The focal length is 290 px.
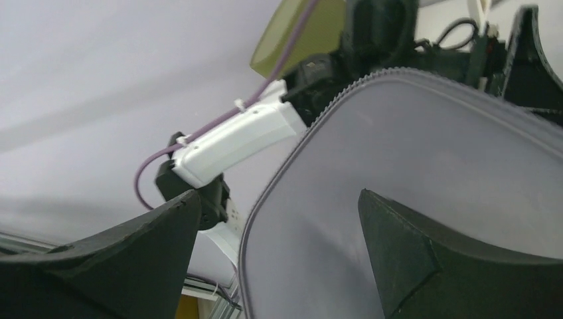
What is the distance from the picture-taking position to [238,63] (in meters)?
0.826

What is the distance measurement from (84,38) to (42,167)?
13.61 inches

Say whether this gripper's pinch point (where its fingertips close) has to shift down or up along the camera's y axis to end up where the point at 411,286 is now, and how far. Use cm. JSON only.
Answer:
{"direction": "down", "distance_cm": 2.2}

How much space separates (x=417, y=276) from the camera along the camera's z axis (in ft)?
0.284

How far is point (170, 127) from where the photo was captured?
31.71 inches

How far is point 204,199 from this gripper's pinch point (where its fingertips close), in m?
0.289

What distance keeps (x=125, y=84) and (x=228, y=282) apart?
707 millimetres

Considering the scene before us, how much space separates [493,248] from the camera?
0.073 metres

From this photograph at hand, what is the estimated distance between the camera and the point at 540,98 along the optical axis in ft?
0.760

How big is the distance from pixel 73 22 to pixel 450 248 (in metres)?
0.880

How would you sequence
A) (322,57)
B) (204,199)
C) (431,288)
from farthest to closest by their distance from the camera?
(204,199), (322,57), (431,288)

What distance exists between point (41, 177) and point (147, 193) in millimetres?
256

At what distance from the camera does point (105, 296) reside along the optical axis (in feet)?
0.229

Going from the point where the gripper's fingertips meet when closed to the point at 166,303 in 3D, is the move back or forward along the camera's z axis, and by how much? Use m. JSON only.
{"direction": "back", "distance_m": 0.044}

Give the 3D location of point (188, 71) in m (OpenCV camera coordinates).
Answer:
(-0.255, -0.243, 0.782)

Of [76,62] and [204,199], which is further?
[76,62]

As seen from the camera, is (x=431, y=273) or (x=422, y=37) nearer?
(x=431, y=273)

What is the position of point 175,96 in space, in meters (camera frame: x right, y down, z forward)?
(-0.292, -0.177, 0.788)

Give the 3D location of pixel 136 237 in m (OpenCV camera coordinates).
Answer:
(-0.043, 0.023, 0.085)

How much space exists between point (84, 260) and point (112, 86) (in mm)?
809

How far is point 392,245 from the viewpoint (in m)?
0.106

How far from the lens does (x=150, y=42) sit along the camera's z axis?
732 mm

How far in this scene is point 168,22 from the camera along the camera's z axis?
734mm

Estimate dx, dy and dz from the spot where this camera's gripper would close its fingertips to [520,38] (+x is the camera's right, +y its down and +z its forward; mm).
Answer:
(191, -114, 75)

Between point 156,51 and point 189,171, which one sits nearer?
point 189,171

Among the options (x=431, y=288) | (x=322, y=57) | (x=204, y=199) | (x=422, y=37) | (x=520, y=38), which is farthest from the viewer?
(x=422, y=37)

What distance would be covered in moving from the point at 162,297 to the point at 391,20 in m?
0.295
